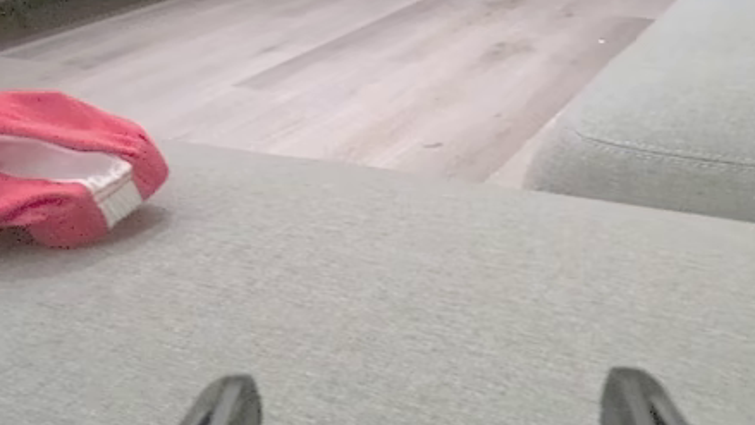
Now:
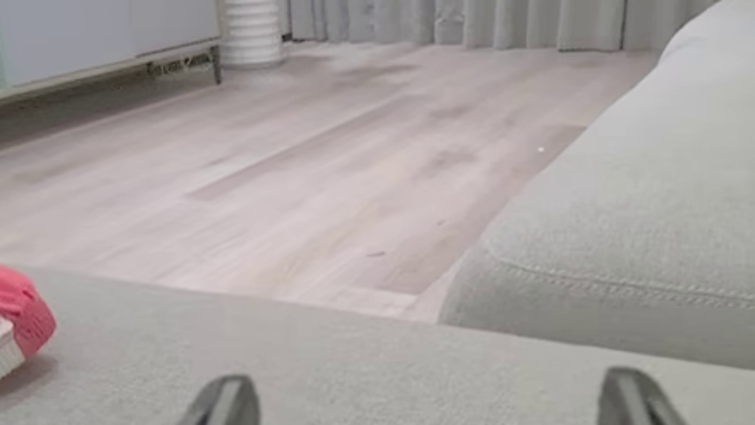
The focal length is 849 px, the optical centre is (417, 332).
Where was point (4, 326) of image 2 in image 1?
[123, 166]
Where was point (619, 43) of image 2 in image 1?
out of view
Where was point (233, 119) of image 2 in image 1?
[282, 7]
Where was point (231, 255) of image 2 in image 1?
[286, 144]
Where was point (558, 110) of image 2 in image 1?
[618, 1]
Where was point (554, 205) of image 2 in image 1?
[642, 81]
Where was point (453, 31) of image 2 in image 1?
out of view
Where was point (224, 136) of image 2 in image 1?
[273, 25]
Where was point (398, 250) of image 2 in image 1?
[455, 141]
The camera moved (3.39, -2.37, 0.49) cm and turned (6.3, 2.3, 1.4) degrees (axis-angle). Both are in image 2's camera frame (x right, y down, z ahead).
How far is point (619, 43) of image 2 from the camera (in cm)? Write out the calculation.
Same point in image 1: out of view, so can't triangulate
Estimated depth: about 361.6 cm
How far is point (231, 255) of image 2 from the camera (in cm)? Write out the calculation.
Same point in image 1: (286, 144)
Lens distortion: small
With the camera's turn undone = (286, 144) rotated by (-6.3, -2.3, -1.4) degrees = (250, 243)
Parallax in x = 250 - 231 = 19 px
Pixels from centre = 250 - 417 = -167 px
Depth = (focal length * move right - pixels from centre * move ahead) / parallax = (849 * 3.39 - (-167) * 0.49) / 19 = (2878.11 - (-81.83)) / 19 = 2959.94 / 19 = 155.8 cm
